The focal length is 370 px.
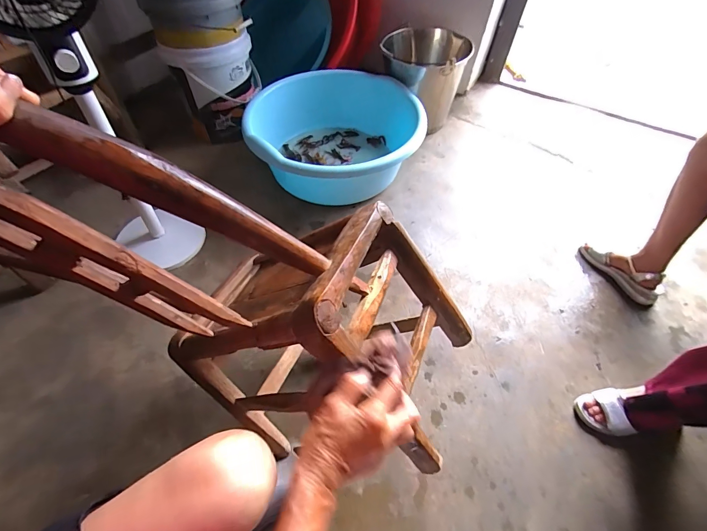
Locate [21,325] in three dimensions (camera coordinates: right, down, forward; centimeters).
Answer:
(-80.6, 14.3, 86.6)

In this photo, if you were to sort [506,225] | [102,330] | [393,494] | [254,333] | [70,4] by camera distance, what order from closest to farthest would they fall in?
1. [254,333]
2. [70,4]
3. [393,494]
4. [102,330]
5. [506,225]

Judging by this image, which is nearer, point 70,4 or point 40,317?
point 70,4

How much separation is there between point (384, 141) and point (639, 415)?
1.089 meters

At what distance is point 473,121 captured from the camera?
1484mm

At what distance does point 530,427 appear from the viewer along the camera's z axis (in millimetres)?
819

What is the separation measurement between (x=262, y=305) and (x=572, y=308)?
0.843 m

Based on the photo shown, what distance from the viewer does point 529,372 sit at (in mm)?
890

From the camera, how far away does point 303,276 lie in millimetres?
564

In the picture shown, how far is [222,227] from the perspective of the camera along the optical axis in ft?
1.184

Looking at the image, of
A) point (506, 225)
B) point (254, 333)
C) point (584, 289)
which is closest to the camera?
point (254, 333)

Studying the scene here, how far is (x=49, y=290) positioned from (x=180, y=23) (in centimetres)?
79.4

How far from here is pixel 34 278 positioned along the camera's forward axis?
0.920m

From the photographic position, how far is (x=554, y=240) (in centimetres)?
115.5

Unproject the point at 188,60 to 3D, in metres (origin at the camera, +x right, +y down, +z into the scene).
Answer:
(-0.487, -0.603, 1.045)

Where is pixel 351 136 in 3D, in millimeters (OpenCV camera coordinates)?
(-8, -486, 1353)

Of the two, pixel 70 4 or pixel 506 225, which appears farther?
pixel 506 225

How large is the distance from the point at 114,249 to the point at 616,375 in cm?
105.4

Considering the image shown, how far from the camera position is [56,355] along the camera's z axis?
0.832 m

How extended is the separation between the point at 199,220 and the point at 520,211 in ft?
3.640

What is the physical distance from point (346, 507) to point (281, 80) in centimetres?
121.6

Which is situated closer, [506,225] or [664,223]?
[664,223]

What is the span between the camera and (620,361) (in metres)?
0.912
